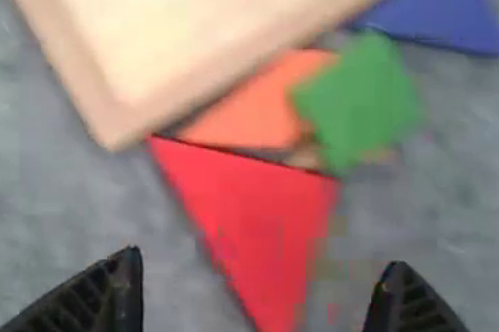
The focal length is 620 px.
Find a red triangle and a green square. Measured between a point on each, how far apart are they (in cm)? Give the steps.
Red triangle: pixel (263, 213), depth ≈ 21.3 cm
Green square: pixel (360, 106), depth ≈ 20.9 cm
Gap across the image ≈ 4.8 cm
Depth gap = 21.3 - 20.9 = 0.4 cm
Distance = √(gap across the image² + depth gap²) = √(4.8² + 0.4²) = 4.8 cm
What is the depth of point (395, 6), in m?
0.217
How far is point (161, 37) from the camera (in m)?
0.209
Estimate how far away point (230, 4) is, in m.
0.210
